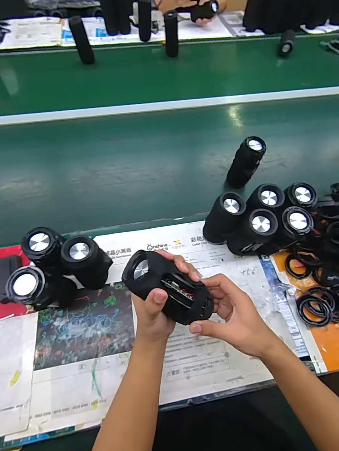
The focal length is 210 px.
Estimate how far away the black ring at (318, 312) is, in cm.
46.5
